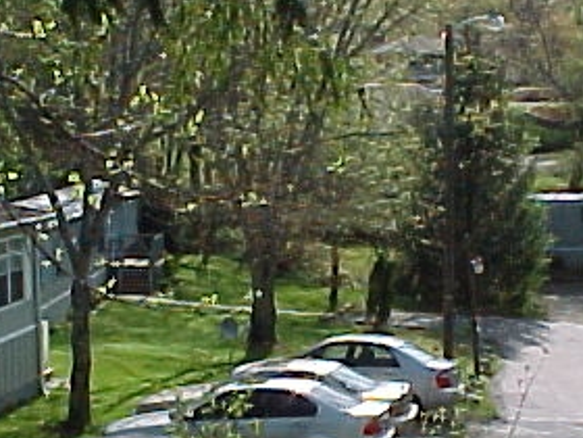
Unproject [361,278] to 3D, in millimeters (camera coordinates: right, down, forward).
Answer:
(2236, 1907, 50353)

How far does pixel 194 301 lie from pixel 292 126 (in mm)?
17367

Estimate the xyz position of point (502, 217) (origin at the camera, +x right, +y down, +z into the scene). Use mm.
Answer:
(5791, -23, 43223)

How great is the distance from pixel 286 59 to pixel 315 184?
24133mm

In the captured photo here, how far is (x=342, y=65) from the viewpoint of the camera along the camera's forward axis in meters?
7.06

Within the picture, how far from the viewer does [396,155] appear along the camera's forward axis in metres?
37.2

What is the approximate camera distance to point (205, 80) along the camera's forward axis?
815 cm

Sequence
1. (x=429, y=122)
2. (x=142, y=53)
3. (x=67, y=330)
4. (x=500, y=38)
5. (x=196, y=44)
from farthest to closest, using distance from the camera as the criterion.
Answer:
(x=500, y=38)
(x=429, y=122)
(x=67, y=330)
(x=142, y=53)
(x=196, y=44)

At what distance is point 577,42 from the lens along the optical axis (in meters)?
69.8

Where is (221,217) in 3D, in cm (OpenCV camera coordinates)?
(-132, -2, 2966)

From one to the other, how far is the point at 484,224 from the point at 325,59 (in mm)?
36028

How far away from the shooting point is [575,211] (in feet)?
176

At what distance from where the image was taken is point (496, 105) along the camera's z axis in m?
41.0

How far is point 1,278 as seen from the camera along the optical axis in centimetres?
2609

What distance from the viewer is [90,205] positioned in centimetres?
2158

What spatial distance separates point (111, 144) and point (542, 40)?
192 ft

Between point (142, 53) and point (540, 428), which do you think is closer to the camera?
point (142, 53)

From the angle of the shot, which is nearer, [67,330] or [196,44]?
[196,44]

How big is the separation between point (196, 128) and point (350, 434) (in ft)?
15.2

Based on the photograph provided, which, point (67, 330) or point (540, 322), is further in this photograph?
point (540, 322)

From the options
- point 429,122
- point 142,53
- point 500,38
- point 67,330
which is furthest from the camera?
point 500,38

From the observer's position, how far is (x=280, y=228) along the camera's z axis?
95.8 feet

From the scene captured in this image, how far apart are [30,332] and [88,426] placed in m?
4.40
